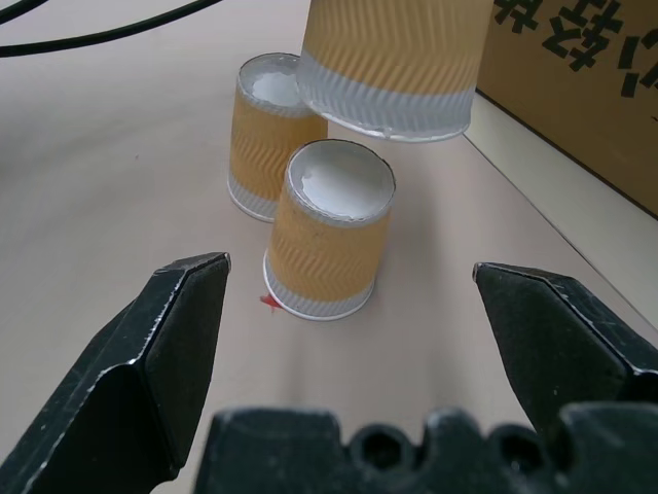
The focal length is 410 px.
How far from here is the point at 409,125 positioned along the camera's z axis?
154 millimetres

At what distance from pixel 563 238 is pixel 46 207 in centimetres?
36.0

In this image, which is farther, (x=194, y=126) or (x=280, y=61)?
(x=194, y=126)

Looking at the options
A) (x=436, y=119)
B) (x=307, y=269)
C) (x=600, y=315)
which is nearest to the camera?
(x=600, y=315)

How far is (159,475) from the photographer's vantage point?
6.7cm

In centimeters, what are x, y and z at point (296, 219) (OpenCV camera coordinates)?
(-1.3, -1.2, 19.1)

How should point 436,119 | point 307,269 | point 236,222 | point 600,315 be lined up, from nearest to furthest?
point 600,315
point 436,119
point 307,269
point 236,222

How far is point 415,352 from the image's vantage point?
0.233 metres

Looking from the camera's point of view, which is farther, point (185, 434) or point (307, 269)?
point (307, 269)

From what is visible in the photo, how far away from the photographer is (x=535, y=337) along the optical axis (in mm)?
78

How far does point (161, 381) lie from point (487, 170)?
33.1 centimetres

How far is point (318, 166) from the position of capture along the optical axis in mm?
194

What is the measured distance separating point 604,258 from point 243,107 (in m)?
0.275

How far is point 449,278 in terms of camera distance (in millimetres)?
265

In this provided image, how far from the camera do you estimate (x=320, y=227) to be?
0.184 metres

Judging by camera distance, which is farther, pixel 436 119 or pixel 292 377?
pixel 292 377

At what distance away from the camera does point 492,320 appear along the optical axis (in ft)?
0.320

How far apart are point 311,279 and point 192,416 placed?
0.449 ft

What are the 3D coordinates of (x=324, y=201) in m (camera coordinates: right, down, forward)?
(0.000, -0.020, 0.182)

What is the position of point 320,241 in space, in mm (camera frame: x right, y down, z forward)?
(-2, -2, 189)

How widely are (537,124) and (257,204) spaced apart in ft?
0.894

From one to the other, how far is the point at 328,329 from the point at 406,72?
0.473 ft

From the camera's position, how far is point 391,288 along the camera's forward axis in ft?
0.835
